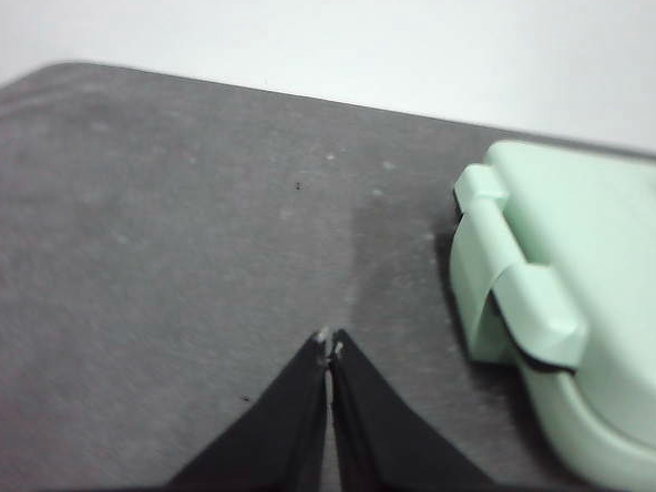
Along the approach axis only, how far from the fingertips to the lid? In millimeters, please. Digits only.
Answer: 155
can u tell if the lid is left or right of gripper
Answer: right
